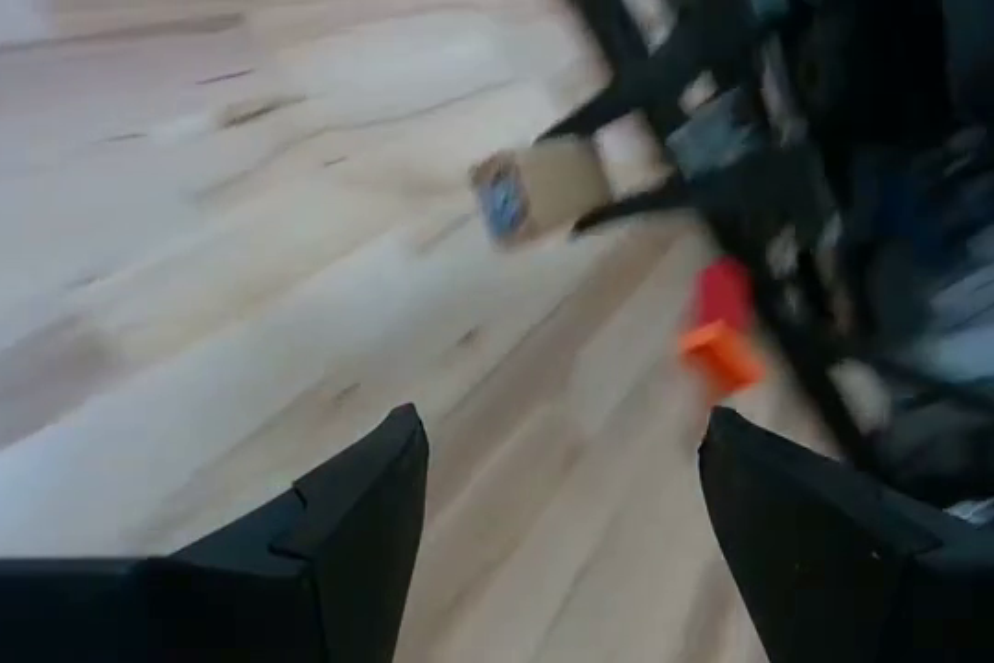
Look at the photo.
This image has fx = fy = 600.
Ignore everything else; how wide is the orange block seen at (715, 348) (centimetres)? Best guess: 4.5 centimetres.
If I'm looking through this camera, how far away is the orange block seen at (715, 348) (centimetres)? I'd say 48.0 centimetres.
